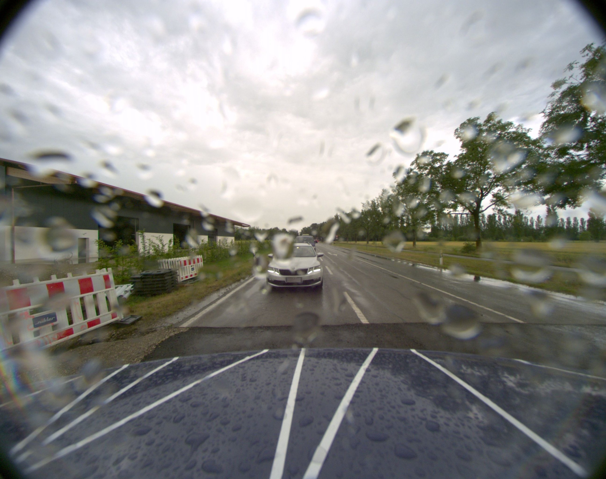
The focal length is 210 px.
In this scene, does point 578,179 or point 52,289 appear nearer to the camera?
point 52,289

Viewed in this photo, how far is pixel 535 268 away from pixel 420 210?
9067mm

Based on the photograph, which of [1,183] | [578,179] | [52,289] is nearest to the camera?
[52,289]

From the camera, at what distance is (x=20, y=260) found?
1764 cm

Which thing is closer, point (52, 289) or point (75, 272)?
point (52, 289)

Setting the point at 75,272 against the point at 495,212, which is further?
the point at 495,212

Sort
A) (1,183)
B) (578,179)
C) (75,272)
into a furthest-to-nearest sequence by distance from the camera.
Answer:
(1,183)
(75,272)
(578,179)

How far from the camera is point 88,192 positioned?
76.2ft

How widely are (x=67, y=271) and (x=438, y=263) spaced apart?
86.2ft

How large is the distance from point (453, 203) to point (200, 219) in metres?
44.5

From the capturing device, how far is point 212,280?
1018cm

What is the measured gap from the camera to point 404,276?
10283mm

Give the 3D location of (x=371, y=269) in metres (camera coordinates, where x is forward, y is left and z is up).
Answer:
(12.26, -3.86, -1.57)

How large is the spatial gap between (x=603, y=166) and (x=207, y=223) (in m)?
56.2

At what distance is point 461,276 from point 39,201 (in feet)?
107

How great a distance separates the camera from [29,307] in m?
2.85

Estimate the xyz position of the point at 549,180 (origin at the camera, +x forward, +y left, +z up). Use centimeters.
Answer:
(1054, -1213, 305)

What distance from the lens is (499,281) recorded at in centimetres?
894

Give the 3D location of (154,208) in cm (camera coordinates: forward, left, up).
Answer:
(3340, 2352, 515)

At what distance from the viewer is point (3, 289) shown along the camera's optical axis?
8184 mm

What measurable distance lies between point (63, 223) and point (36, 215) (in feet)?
7.07

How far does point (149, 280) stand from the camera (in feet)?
24.4

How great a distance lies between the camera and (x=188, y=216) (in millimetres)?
43148
